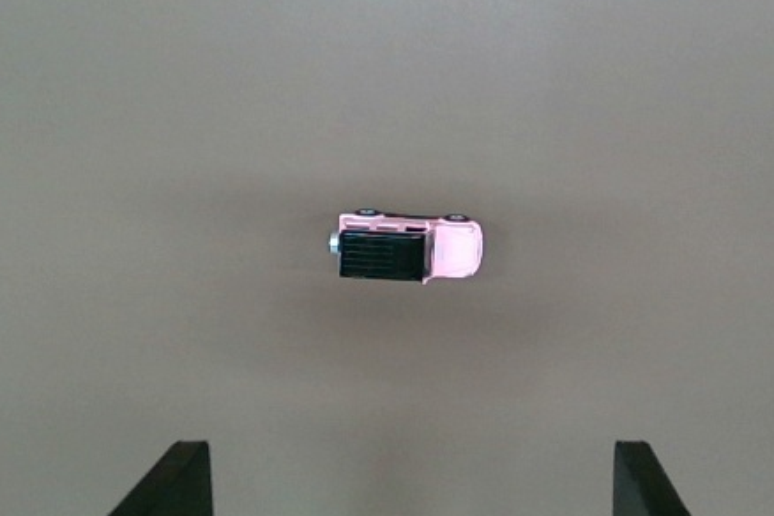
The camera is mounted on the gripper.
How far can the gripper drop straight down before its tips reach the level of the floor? 45 centimeters
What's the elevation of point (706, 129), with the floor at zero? 0 centimeters
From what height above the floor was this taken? 60 centimeters
